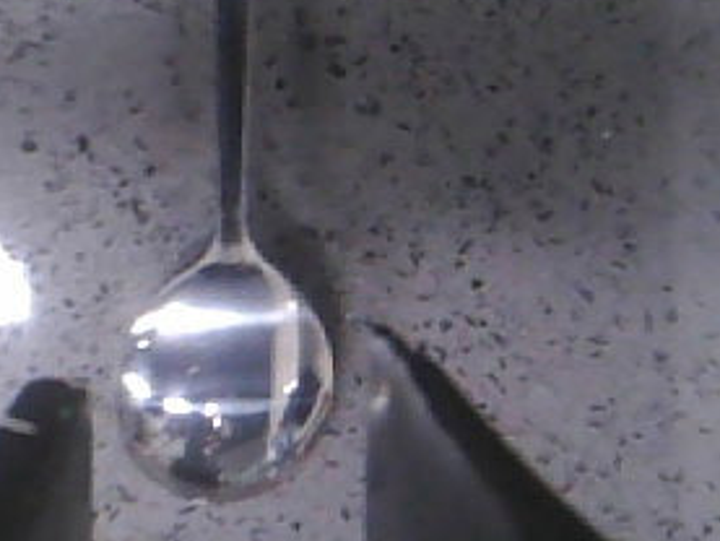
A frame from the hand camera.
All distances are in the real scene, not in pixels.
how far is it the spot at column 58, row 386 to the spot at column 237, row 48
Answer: 11.2cm
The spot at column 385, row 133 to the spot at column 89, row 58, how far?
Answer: 5.2cm
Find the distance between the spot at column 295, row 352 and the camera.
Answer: 22.4cm
